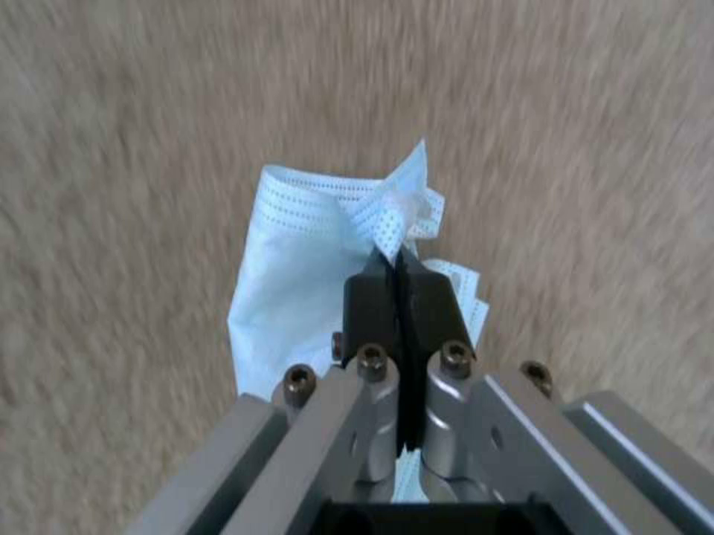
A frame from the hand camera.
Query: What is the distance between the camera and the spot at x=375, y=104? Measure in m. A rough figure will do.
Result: 0.12 m or so.
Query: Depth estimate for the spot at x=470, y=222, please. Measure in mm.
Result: I'd estimate 132 mm.
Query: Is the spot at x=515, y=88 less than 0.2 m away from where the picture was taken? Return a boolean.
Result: true
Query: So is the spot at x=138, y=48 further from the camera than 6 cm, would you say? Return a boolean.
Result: true
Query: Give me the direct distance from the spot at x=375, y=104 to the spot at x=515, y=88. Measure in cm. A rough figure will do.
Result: approx 5 cm
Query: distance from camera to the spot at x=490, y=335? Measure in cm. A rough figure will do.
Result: Looks like 13 cm.
